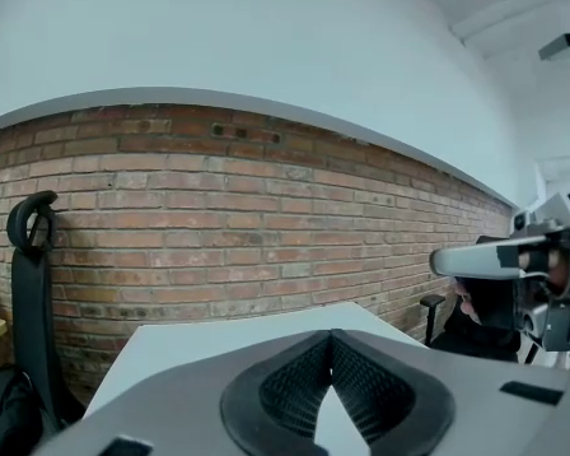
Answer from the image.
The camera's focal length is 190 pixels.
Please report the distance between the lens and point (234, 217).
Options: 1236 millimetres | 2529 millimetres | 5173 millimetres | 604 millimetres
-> 604 millimetres
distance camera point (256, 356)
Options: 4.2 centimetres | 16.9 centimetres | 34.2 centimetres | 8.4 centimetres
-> 8.4 centimetres
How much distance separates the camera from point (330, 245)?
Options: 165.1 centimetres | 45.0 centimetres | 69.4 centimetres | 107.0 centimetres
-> 69.4 centimetres
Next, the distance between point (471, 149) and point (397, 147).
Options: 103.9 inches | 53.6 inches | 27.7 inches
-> 27.7 inches
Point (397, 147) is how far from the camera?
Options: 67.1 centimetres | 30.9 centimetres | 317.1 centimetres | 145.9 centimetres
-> 67.1 centimetres
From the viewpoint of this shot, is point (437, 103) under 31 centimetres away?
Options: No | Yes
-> No
